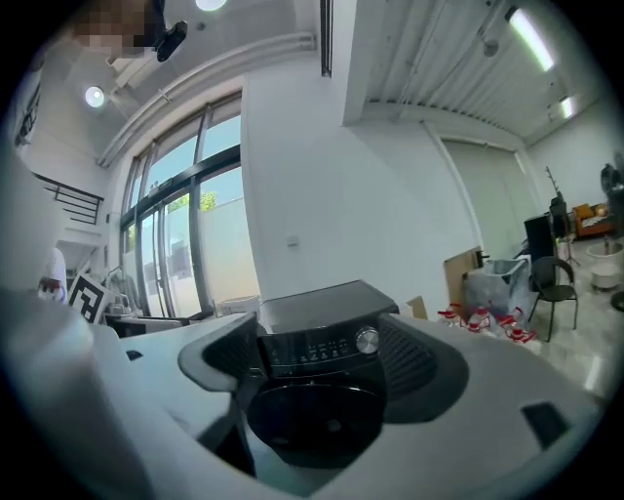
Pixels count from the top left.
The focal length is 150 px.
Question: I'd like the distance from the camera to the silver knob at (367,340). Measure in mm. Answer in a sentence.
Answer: Looking through the camera, the silver knob at (367,340) is about 313 mm away.

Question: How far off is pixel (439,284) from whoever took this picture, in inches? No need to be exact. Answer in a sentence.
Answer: The range from the camera to pixel (439,284) is 46 in.

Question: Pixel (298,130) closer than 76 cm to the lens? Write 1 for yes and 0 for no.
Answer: 0

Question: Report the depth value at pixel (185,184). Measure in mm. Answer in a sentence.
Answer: The depth of pixel (185,184) is 1776 mm.

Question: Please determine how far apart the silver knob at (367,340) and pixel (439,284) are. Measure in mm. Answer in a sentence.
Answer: distance from the silver knob at (367,340) to pixel (439,284) is roughly 1405 mm

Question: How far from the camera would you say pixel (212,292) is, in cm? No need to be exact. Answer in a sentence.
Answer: The distance between the lens and pixel (212,292) is 161 cm.

